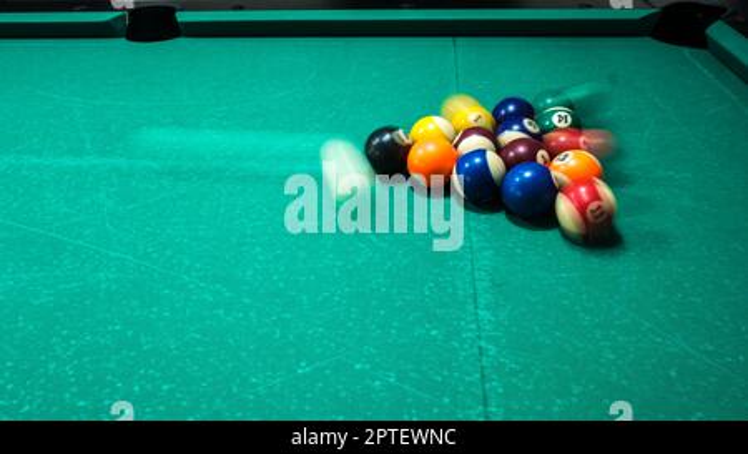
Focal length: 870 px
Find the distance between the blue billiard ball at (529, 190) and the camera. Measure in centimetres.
94 centimeters
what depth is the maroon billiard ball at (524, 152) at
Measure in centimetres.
100 centimeters
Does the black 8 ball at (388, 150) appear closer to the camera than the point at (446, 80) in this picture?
yes
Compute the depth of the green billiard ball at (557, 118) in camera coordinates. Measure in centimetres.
108 centimeters
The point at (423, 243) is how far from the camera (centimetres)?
93 centimeters
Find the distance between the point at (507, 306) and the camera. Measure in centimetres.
84 centimeters
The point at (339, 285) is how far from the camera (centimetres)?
87 centimeters
